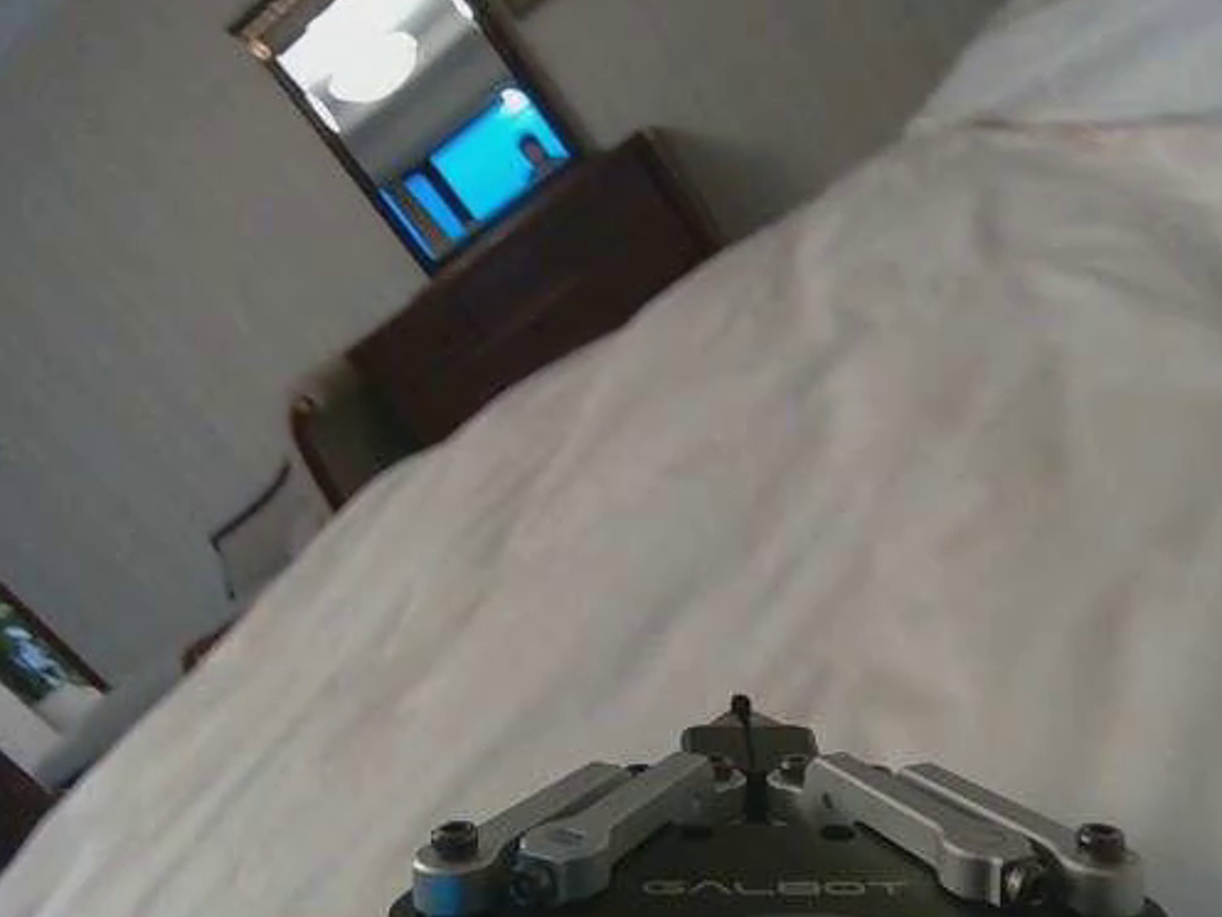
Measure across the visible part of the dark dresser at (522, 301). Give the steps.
Physical size: about 116.7 cm
Edges: (387, 407), (681, 178)
Apparent size = sqrt((681 - 387)^2 + (407 - 178)^2) = 373 px
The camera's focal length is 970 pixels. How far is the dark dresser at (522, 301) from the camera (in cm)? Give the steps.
Distance from the camera = focal length * physical size / apparent size = 970 * 116.7 / 373 = 303.5 cm
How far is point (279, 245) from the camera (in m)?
3.387
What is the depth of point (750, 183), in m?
3.250
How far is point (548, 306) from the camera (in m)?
2.936
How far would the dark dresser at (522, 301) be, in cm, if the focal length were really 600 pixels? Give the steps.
Distance from the camera = focal length * physical size / apparent size = 600 * 116.7 / 373 = 187.7 cm
